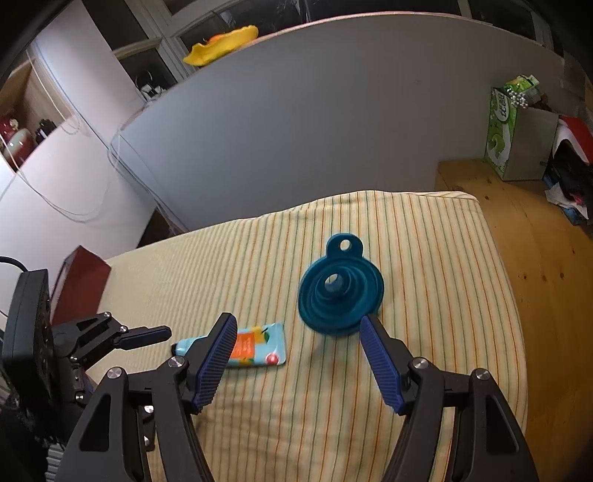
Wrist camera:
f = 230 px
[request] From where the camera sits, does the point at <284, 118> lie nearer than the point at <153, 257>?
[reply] Nope
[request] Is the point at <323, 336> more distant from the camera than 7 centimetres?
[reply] Yep
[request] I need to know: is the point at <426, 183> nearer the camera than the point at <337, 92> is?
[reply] Nope
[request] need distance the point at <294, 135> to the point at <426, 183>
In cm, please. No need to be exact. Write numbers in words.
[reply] Forty-three centimetres
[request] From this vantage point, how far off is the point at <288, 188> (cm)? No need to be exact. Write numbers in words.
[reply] Sixty-nine centimetres
